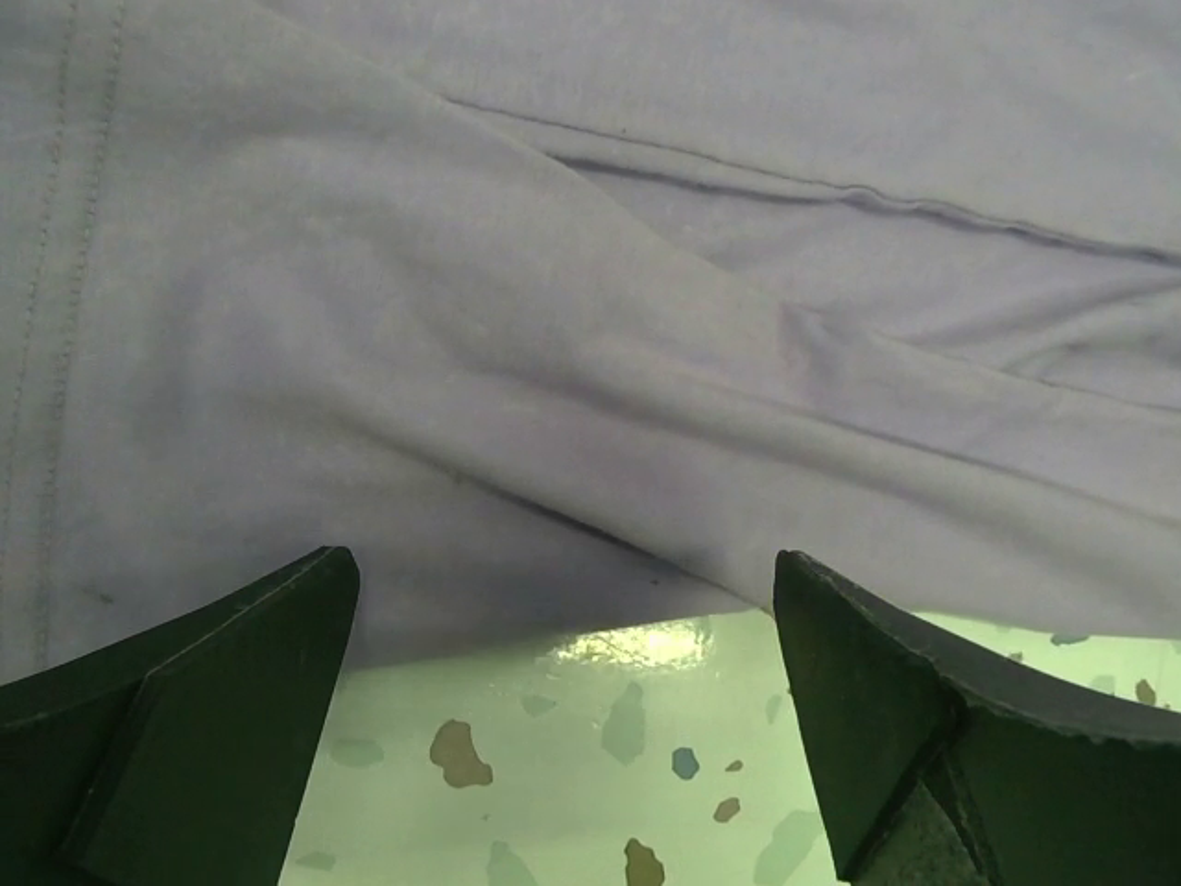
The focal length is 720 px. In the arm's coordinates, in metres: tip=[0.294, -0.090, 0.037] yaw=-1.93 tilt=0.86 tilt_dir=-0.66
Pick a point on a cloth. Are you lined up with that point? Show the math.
Cloth: at (567, 309)
Where the gripper would land if lowered straight down: (530, 546)
Offset right in the picture ≈ 0.008 m
Offset up in the picture ≈ 0.058 m
Picture right, in the arm's axes = (cos(yaw), sin(yaw)) = (cos(-1.93), sin(-1.93)) = (-0.352, -0.936)
Picture up, in the arm's axes = (-sin(yaw), cos(yaw)) = (0.936, -0.352)
Move = offset right · picture right + offset up · picture up = 0.008 · (-0.352, -0.936) + 0.058 · (0.936, -0.352) = (0.051, -0.028) m
Goal = tip + move = (0.294, -0.090) + (0.051, -0.028) = (0.345, -0.118) m
Length of the move = √(0.051² + (-0.028)²) = 0.058 m
Lined up (within 0.02 m)? 0.058 ≥ 0.02, so no
